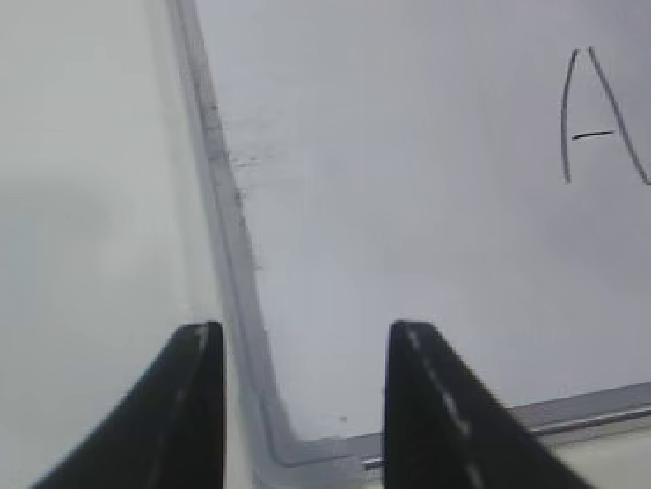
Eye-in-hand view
**Question:** How much does the wrist need to advance for the fingertips to be even with the board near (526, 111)?
(a) 23 centimetres
(b) 40 centimetres
**Answer:** b

**Question:** Operator question: is the board on the right of the gripper?
(a) Yes
(b) No
**Answer:** a

